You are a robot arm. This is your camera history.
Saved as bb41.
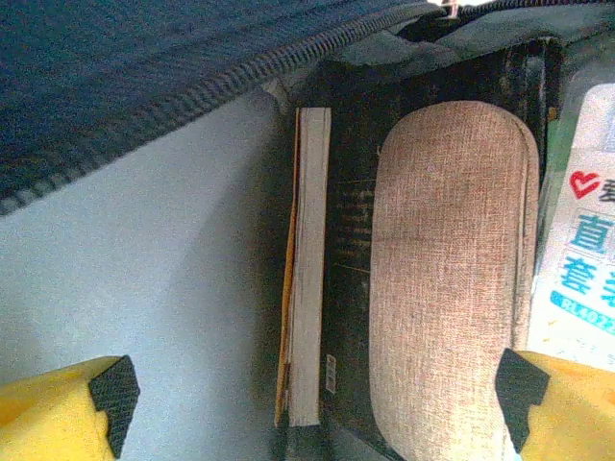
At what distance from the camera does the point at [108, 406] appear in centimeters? roughly 8.2 cm
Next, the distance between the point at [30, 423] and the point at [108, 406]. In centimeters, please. roughly 2.1 cm
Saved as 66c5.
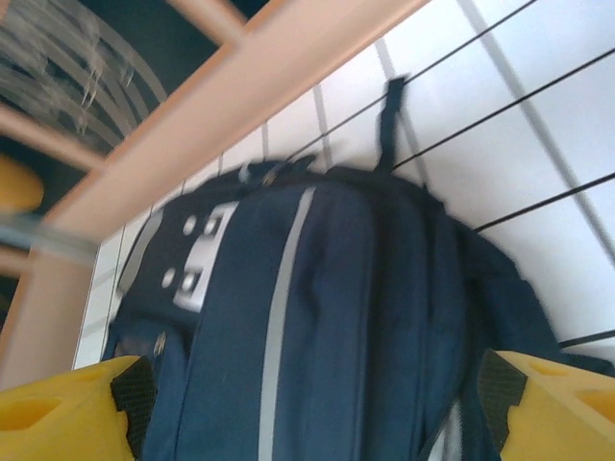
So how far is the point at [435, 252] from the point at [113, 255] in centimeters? roughly 69.9 cm
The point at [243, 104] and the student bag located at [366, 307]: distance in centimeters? roughly 44.1 cm
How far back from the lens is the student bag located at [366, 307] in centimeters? roughly 23.1 cm
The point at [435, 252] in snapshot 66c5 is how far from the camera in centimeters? roughly 24.8 cm
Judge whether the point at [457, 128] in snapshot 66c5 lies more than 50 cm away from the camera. no
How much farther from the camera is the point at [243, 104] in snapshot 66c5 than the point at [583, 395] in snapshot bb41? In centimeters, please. 50.9 cm
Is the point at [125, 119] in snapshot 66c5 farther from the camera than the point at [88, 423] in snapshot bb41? yes
